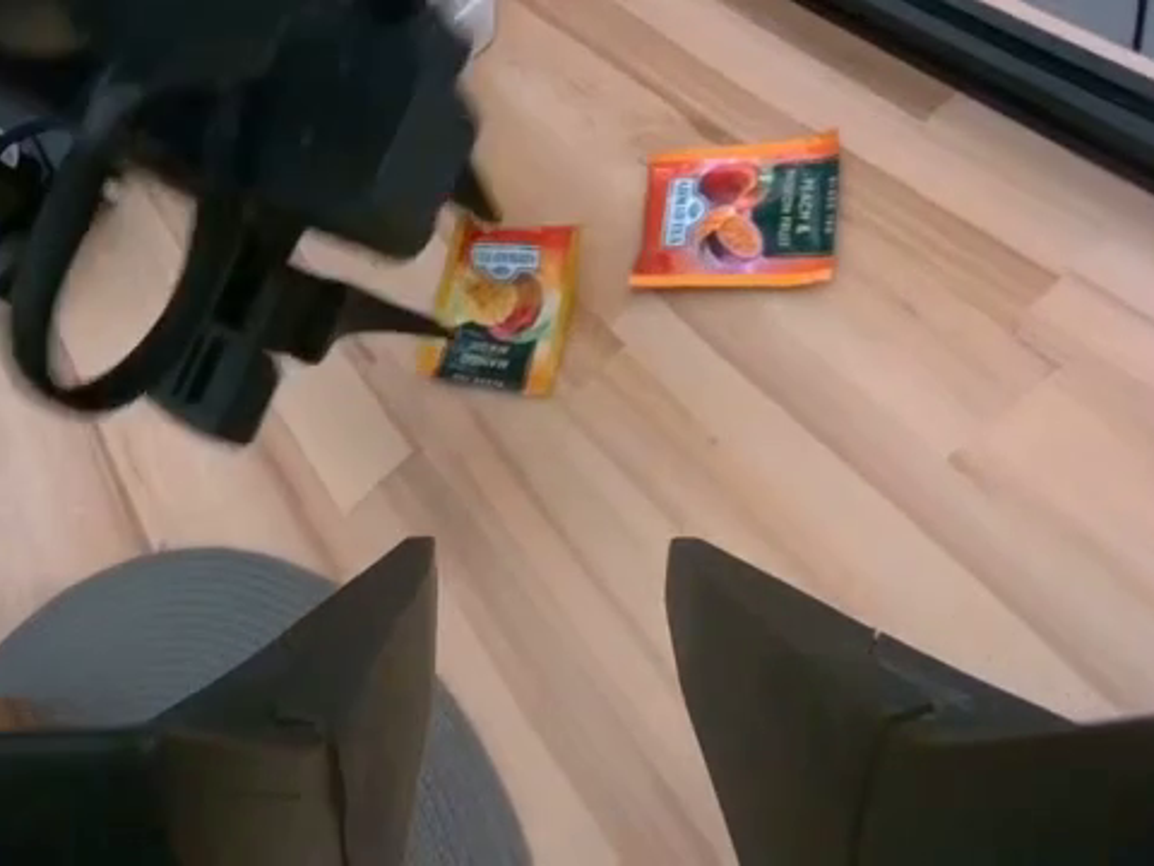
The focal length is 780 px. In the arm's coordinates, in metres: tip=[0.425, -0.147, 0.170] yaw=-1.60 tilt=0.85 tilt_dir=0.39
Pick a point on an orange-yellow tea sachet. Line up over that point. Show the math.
Orange-yellow tea sachet: pixel (741, 200)
Going straight down, the gripper lands at: (742, 683)
Error right in the image ≈ 0.023 m
Error up in the image ≈ 0.181 m
Image right, in the arm's axes = (cos(yaw), sin(yaw)) = (cos(-1.60), sin(-1.60)) = (-0.029, -1.000)
Image up, in the arm's axes = (-sin(yaw), cos(yaw)) = (1.000, -0.029)
Move = error right · image right + error up · image up = 0.023 · (-0.029, -1.000) + 0.181 · (1.000, -0.029) = (0.180, -0.028) m
New position = tip + move = (0.425, -0.147) + (0.180, -0.028) = (0.605, -0.175) m
Distance to move = √(0.180² + (-0.028)²) = 0.182 m
Lined up before moving (within 0.02 m)? 0.182 ≥ 0.02, so no
